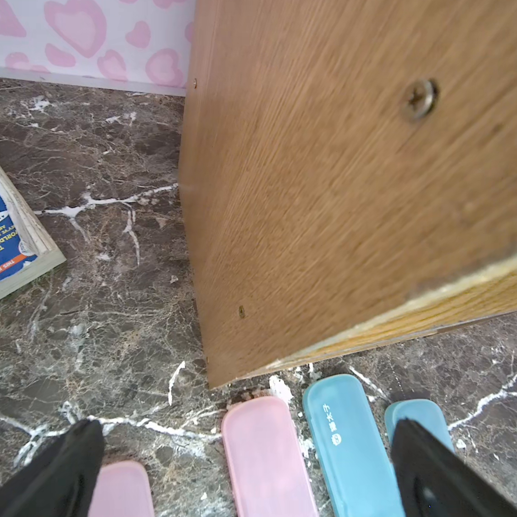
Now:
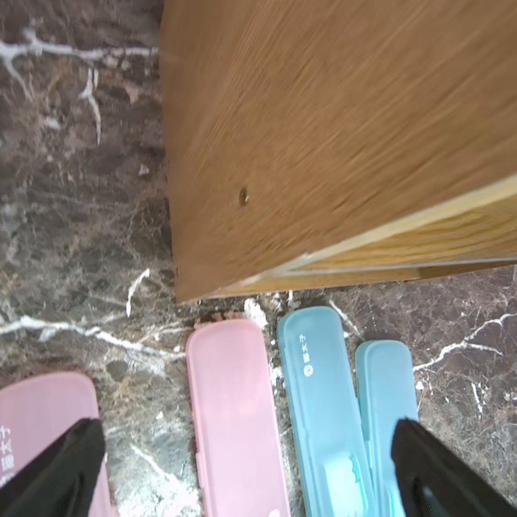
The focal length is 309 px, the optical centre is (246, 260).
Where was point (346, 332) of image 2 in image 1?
[371, 396]
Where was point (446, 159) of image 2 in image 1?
[320, 316]
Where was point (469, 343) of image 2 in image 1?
[509, 392]
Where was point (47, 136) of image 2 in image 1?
[101, 267]
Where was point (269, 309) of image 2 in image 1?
[293, 383]
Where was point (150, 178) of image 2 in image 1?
[179, 285]
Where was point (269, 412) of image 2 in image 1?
[304, 485]
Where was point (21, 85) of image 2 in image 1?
[82, 233]
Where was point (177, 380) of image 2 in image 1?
[216, 461]
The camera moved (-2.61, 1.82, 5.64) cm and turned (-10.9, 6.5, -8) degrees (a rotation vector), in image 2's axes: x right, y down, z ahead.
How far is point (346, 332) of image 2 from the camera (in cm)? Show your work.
Match in image 1: (371, 396)
Lens distortion: small, but non-square pixels can throw off triangulation
Estimated depth ≈ 35.9 cm
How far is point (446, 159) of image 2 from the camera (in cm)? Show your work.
Match in image 1: (320, 316)
Lens distortion: small, but non-square pixels can throw off triangulation
Estimated depth ≈ 6.0 cm
